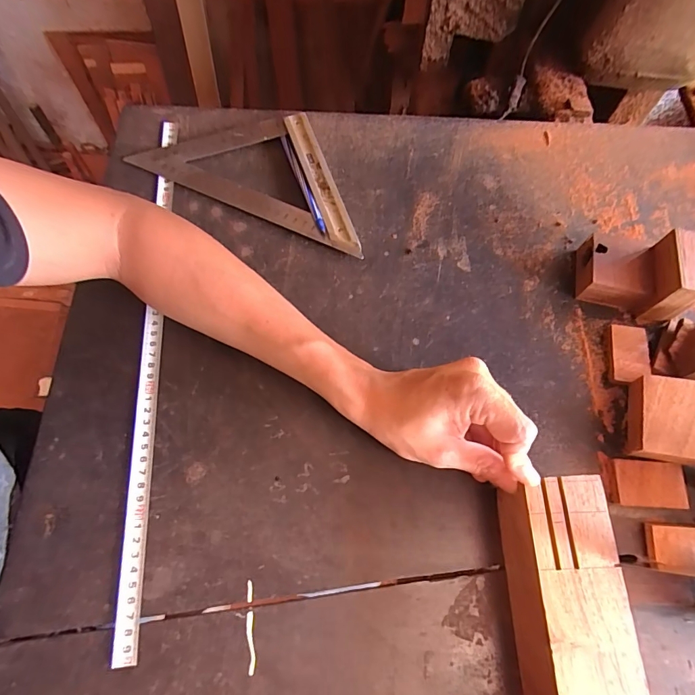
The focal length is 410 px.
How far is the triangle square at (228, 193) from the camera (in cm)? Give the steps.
Opposite edges: (123, 157), (362, 256)
Physical size ≈ 26.4 cm
Size in the image = √((362 - 123)² + (256 - 157)²) = 259 px
Distance from the camera = focal length · physical size / size in the image = 410 · 26.4 / 259 = 41.8 cm
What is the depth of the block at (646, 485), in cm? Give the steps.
Opposite edges: (604, 481), (686, 487)
Physical size ≈ 6.6 cm
Size in the image = √((686 - 604)² + (487 - 481)²) = 82 px
Distance from the camera = focal length · physical size / size in the image = 410 · 6.6 / 82 = 33.0 cm
